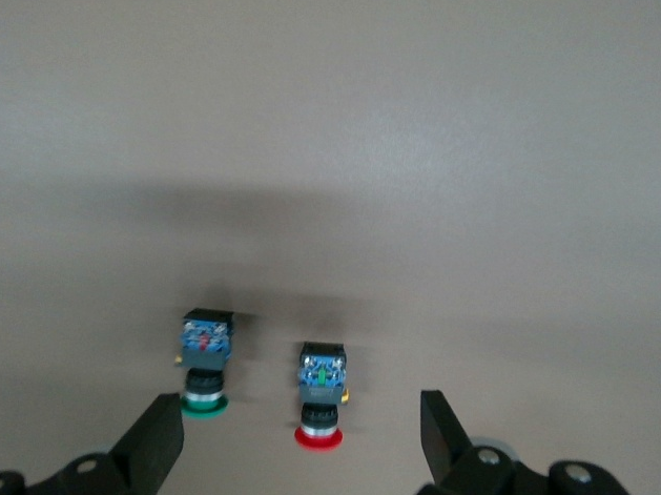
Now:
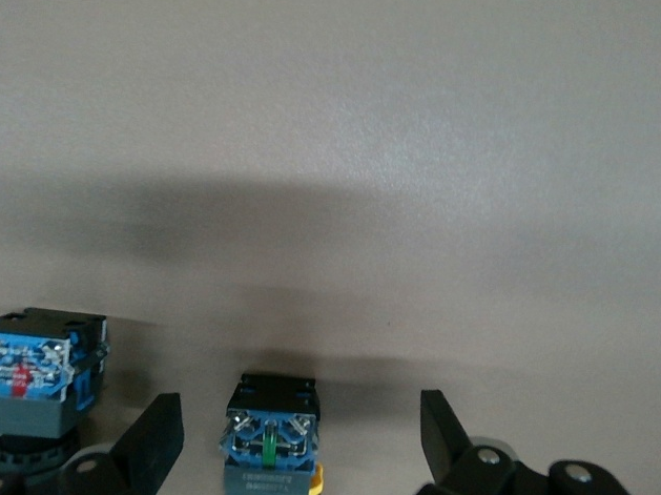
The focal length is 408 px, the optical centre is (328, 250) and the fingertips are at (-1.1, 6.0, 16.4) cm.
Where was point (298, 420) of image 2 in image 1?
[336, 361]
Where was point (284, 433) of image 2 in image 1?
[329, 368]
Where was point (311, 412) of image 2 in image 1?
[342, 357]
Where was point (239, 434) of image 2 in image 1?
[307, 368]
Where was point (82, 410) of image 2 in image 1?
[227, 359]
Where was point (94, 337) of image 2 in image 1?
[230, 323]
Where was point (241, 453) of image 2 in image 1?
[308, 378]
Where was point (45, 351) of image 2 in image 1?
[215, 328]
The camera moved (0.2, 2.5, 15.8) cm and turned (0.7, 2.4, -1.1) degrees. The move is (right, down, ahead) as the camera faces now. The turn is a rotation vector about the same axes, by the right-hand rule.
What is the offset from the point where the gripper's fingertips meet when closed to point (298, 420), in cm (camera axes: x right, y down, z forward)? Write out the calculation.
Match in image 1: (336, 361)
Lens distortion: small
Without the rotation = (336, 361) rotated by (-0.7, -2.4, 1.1) degrees = (317, 366)
Shift in y = 366 − 420 = -54 px
Pixels from centre = 366 − 250 = 116 px
Depth = (focal length × move down − pixels from centre × move ahead) ÷ shift = (408 × 2.5 − 116 × 15.8) ÷ (-54) = (1020 − 1832.8) ÷ (-54) = -812.8 ÷ (-54) = 15.1 cm
Right of the camera = (x − centre x) × depth ÷ focal length = (298 − 328) × 15.1 ÷ 408 = -1.1 cm
Down from the camera = (y − centre y) × depth ÷ focal length = (420 − 250) × 15.1 ÷ 408 = 6.3 cm
Offset = (right, down, depth) − fingertips = (-1.1, 6.3, 15.1) − (-1.1, 6.0, 16.4) = (0.0, 0.3, -1.3) cm
Between the fingers? yes
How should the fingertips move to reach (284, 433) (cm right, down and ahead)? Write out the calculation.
Match in image 1: (329, 368)
Lens distortion: small
Without the rotation = (329, 368) rotated by (-0.7, -2.4, 1.1) degrees = (310, 373)
Shift in y = 373 − 433 = -60 px
Pixels from centre = 373 − 250 = 123 px
Depth = (focal length × move down − pixels from centre × move ahead) ÷ shift = (408 × 2.5 − 123 × 15.8) ÷ (-60) = (1020 − 1943.4) ÷ (-60) = -923.4 ÷ (-60) = 15.4 cm
Right of the camera = (x − centre x) × depth ÷ focal length = (284 − 328) × 15.4 ÷ 408 = -1.7 cm
Down from the camera = (y − centre y) × depth ÷ focal length = (433 − 250) × 15.4 ÷ 408 = 6.9 cm
Offset = (right, down, depth) − fingertips = (-1.7, 6.9, 15.4) − (-1.1, 6.0, 16.4) = (-0.6, 0.9, -1.0) cm
Between the fingers? yes
